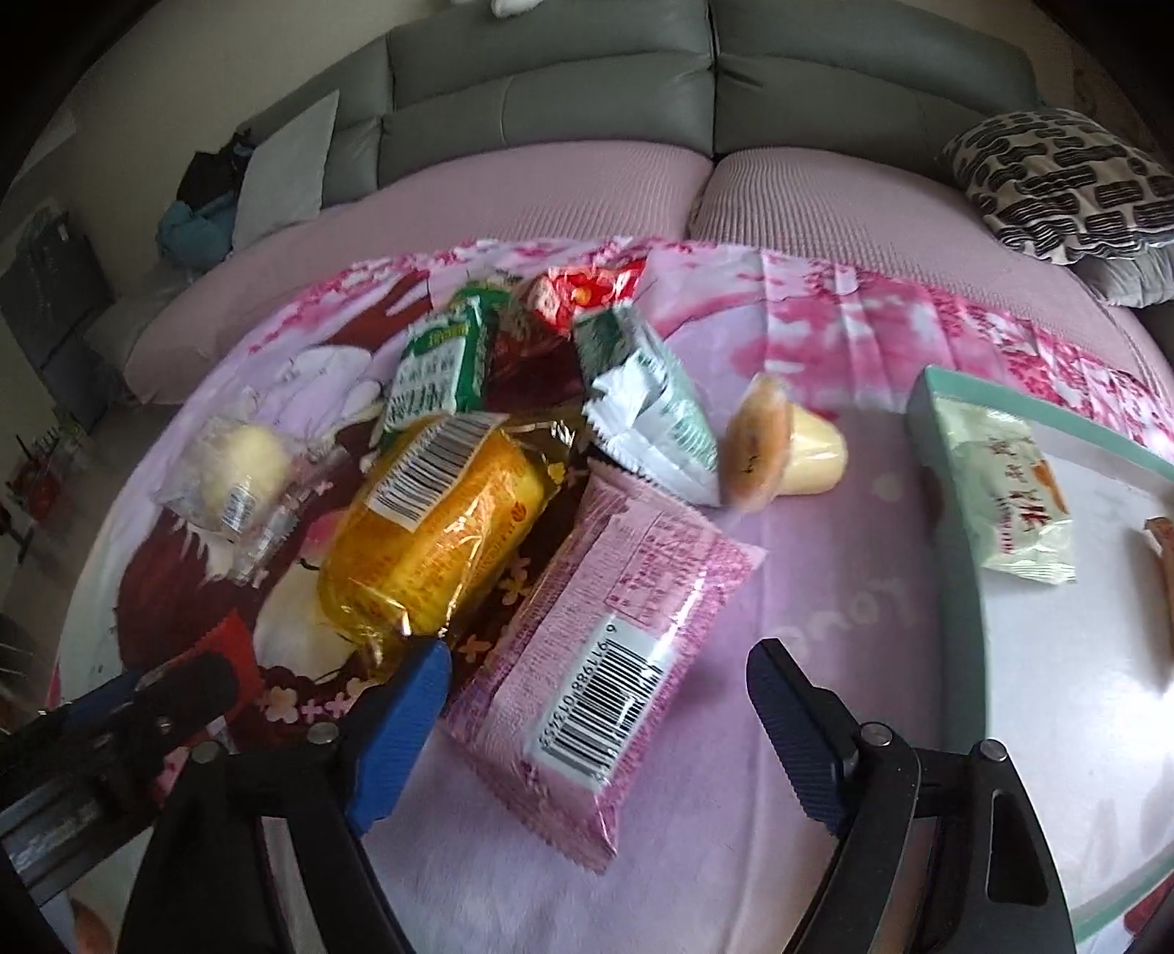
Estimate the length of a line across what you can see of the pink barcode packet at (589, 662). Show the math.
Actual span ~ 4.4 cm
Endpoints: (513, 624), (670, 703)
Span in the image = sqrt((670 - 513)**2 + (703 - 624)**2) = 176 px
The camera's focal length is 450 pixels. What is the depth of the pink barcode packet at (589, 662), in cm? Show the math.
Depth = focal length * actual span / span in the image = 450 * 4.4 / 176 = 11.3 cm
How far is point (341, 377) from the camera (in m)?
0.225
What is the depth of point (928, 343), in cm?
19.1
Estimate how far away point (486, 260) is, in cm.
29.7
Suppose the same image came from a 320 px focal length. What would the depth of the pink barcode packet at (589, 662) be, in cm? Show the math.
Depth = focal length * actual span / span in the image = 320 * 4.4 / 176 = 8.0 cm
